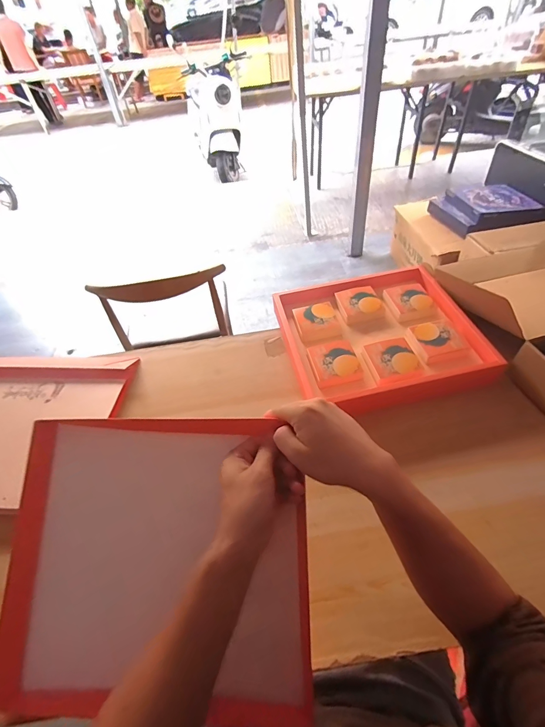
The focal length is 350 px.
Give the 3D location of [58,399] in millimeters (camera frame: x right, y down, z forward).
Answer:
(-433, 72, 712)

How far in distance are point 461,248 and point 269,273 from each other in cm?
111.9

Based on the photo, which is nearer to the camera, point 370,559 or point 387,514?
point 387,514

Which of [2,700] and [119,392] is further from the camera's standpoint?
[119,392]

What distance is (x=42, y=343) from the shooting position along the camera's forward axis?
6.503 feet

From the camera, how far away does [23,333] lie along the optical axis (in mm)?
2389

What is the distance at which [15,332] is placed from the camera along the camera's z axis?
2.373 meters

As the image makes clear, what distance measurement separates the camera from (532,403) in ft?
2.042

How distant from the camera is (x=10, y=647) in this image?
16.39 inches

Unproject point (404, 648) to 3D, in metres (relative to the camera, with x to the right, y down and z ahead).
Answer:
(0.159, 0.343, 0.424)

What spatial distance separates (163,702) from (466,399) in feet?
2.014

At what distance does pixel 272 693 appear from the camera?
1.281 feet

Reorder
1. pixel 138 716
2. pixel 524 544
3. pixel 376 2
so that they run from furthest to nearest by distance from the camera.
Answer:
1. pixel 376 2
2. pixel 524 544
3. pixel 138 716

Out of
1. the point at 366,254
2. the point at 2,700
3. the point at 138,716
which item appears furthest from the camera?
the point at 366,254

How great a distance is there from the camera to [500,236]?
149.4cm

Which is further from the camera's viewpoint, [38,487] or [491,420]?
[491,420]

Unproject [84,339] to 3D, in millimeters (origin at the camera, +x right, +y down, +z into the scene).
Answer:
(-1076, -136, 2019)

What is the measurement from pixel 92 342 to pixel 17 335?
76.2 cm

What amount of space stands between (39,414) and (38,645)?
0.396 metres

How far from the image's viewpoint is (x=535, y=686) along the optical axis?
0.937 ft

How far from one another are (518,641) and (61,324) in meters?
2.316

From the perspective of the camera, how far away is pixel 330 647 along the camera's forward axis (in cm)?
42.5

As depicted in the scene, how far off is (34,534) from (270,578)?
1.018ft
